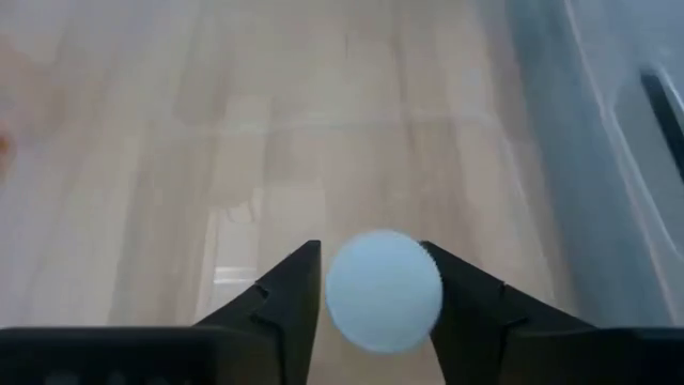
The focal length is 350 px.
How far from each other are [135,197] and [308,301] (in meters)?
0.114

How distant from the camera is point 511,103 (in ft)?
0.581

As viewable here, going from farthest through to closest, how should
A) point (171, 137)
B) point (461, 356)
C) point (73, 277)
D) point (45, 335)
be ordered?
point (171, 137)
point (73, 277)
point (461, 356)
point (45, 335)

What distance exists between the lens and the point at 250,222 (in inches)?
5.93

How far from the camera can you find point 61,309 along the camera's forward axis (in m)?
0.135

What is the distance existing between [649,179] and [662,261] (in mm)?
38

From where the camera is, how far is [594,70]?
0.582ft

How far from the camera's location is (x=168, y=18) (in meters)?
0.194

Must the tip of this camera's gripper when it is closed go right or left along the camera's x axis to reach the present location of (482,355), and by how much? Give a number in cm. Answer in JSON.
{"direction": "right", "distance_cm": 1.7}

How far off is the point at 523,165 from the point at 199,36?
0.597 ft

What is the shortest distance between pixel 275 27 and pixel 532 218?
0.166 meters

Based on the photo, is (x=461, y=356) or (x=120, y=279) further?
(x=120, y=279)

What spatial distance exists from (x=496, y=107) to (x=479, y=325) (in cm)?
14.0

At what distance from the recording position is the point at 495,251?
0.486 feet

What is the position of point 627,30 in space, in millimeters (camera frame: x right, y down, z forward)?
(157, -90, 188)

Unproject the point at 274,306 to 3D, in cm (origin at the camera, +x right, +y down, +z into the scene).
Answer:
(-1.2, 2.1, 6.5)

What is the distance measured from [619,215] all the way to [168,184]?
0.201 metres

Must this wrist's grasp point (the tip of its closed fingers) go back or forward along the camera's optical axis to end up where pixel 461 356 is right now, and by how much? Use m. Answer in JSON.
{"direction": "back", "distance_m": 0.033}

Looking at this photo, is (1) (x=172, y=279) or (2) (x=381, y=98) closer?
(1) (x=172, y=279)

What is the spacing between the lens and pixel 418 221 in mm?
153

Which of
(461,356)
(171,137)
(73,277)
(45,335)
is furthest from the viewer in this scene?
(171,137)

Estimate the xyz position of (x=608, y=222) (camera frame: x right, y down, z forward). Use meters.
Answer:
(0.116, 0.012, 0.149)

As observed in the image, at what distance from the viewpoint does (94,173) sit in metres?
0.157

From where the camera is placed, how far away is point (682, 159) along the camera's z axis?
6.24 inches

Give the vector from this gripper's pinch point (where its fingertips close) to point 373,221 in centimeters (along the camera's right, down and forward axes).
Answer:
(0.4, -0.7, 4.3)

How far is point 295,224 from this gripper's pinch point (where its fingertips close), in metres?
0.052

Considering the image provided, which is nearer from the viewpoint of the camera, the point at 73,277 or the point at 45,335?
the point at 45,335
